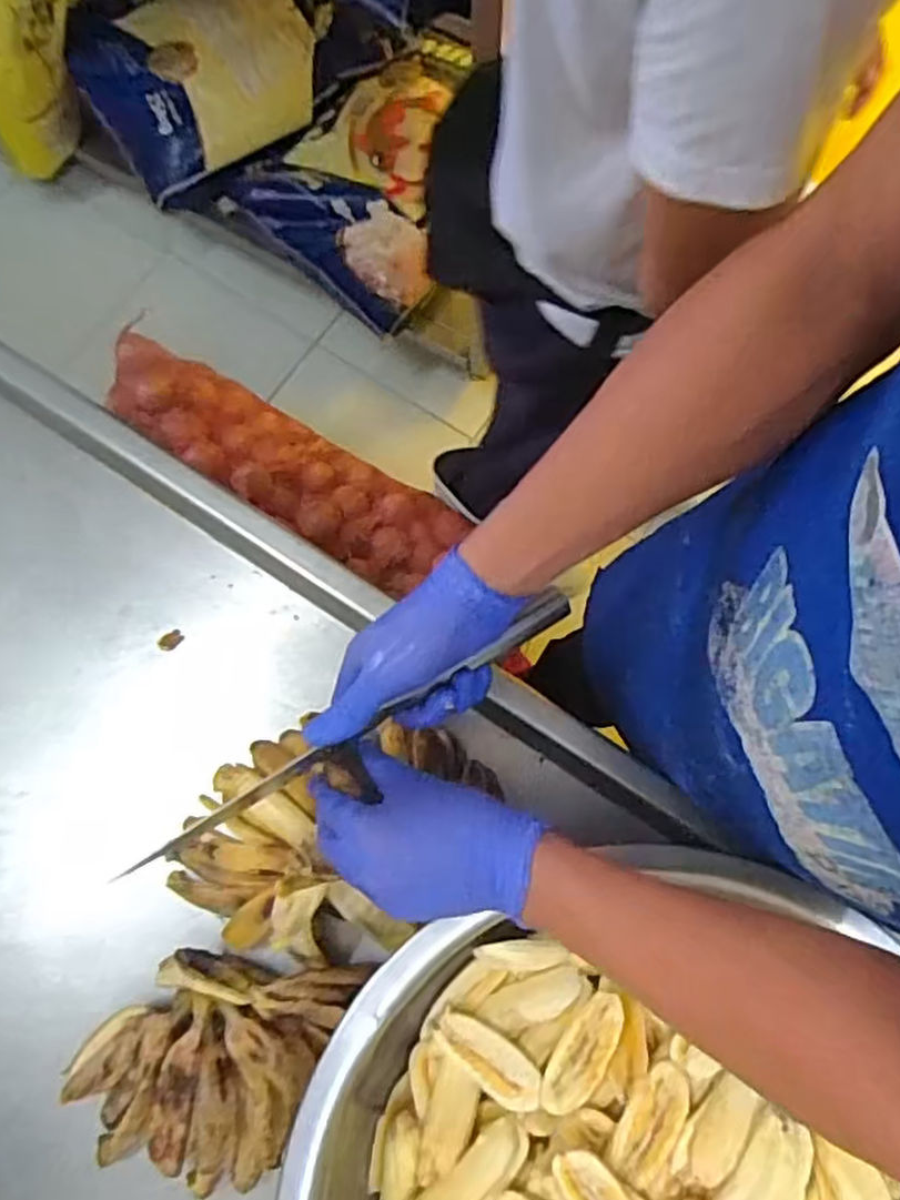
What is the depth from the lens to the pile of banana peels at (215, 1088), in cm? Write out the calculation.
Opposite edges: (309, 968), (199, 1198)
Real size across the view ≈ 18.3 cm
Apparent size = √((309 - 199)² + (1198 - 968)²) = 255 px
Focal length ≈ 790 px
Depth = focal length × real size / apparent size = 790 × 18.3 / 255 = 56.7 cm
